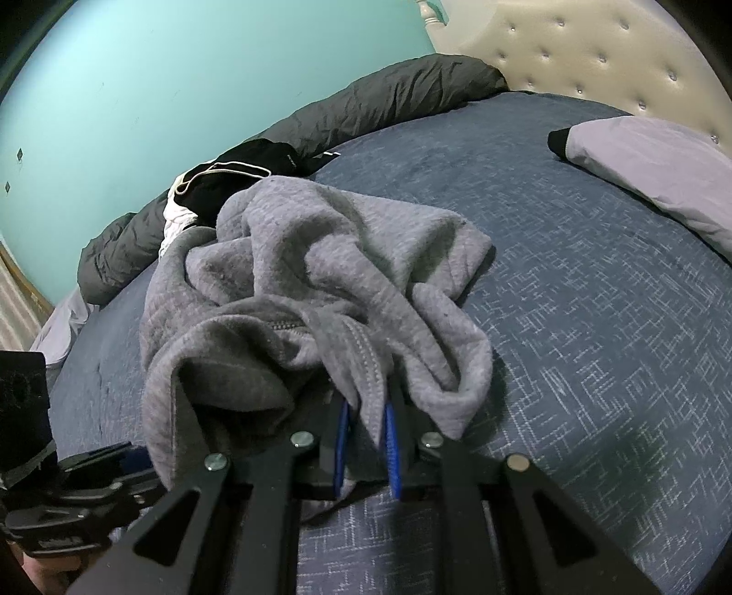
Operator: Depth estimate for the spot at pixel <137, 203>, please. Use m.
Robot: 0.96 metres
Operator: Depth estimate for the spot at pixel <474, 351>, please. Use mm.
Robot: 138 millimetres
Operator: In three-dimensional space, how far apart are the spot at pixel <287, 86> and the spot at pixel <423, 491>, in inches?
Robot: 52 inches
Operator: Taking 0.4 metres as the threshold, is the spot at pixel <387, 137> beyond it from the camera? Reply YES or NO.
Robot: YES
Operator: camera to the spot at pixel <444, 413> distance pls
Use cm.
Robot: 12 centimetres
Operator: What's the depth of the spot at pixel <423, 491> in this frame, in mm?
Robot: 62 millimetres
